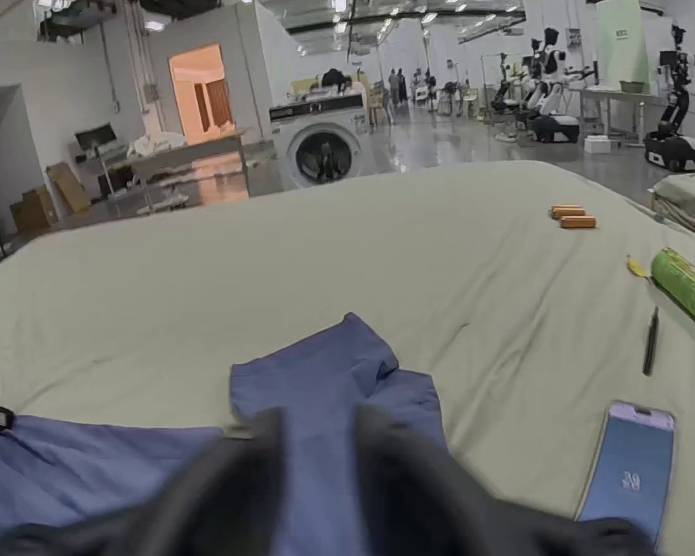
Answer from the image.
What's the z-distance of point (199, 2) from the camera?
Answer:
About 4.89m
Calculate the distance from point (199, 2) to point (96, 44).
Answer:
About 2.24m
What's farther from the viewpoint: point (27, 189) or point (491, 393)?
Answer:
Point (27, 189)
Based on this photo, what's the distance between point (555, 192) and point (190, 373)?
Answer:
About 0.87m
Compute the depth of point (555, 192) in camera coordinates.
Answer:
About 0.79m
